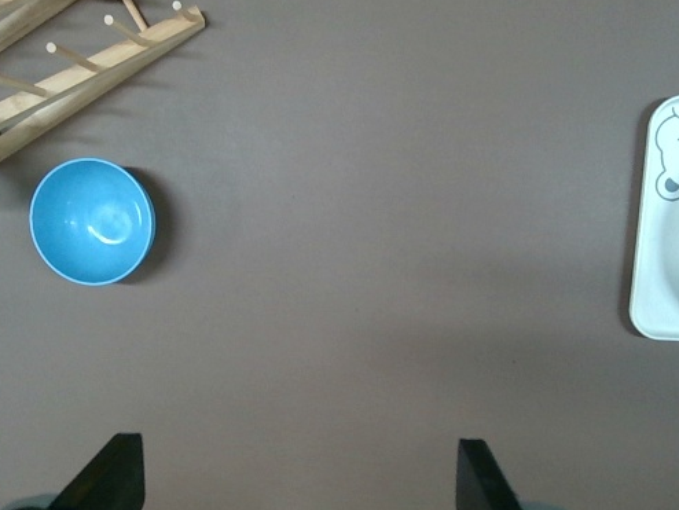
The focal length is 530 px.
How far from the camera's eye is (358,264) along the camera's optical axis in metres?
0.609

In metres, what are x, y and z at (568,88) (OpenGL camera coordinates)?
(0.250, 0.182, -0.586)

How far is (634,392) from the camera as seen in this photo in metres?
0.608

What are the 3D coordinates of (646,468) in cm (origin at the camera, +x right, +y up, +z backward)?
(35.8, -24.8, -61.3)

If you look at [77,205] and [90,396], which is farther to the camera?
[90,396]

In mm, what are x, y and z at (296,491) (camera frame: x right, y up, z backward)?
(-52, -284, -631)

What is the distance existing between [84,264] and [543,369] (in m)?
0.533

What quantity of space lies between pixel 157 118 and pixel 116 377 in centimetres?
30.8

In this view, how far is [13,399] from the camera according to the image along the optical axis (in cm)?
63.7

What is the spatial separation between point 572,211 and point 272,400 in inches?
15.96

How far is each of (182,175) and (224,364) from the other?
22.5 centimetres

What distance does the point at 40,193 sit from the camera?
0.562 meters

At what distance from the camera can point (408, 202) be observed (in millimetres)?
602

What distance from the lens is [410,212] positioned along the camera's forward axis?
23.72 inches

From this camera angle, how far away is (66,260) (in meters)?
0.582

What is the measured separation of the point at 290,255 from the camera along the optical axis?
2.005 feet

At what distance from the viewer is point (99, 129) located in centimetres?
60.9

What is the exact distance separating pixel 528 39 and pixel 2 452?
0.787 m

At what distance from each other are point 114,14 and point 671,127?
0.631 m
